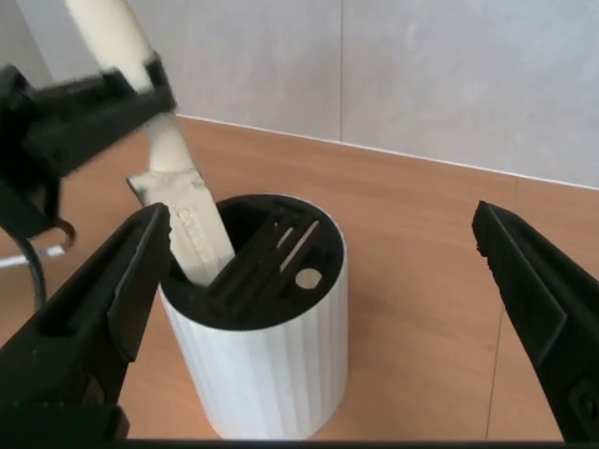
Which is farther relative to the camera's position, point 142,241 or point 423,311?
point 423,311

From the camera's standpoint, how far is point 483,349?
0.493 m

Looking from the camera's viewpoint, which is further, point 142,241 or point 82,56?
point 82,56

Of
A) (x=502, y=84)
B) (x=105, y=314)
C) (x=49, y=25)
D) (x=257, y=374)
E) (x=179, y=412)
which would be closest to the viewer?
(x=105, y=314)

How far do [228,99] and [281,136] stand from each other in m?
0.141

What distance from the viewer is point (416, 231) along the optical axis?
65.1 cm

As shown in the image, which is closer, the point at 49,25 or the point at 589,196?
the point at 589,196

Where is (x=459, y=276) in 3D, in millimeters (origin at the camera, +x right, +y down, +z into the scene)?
(227, 73, 583)

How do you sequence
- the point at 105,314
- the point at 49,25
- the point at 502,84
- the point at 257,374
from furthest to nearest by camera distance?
1. the point at 49,25
2. the point at 502,84
3. the point at 257,374
4. the point at 105,314

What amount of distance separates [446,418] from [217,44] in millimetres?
746

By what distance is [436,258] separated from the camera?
60.9cm

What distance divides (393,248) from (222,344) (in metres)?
0.391

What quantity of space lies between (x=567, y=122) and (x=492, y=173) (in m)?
0.134

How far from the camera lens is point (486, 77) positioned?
635 millimetres

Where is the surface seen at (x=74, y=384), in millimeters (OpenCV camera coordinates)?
(-40, 28, 72)

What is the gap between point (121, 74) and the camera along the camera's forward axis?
24.1 cm

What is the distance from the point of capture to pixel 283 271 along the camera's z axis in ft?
1.040

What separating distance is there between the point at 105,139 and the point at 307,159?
0.605 meters

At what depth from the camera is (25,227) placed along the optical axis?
222mm

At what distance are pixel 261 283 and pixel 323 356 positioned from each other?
8.6 cm

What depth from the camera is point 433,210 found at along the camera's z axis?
685mm

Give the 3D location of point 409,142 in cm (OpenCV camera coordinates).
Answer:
(20.5, -15.3, 76.4)

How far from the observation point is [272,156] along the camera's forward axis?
0.846m
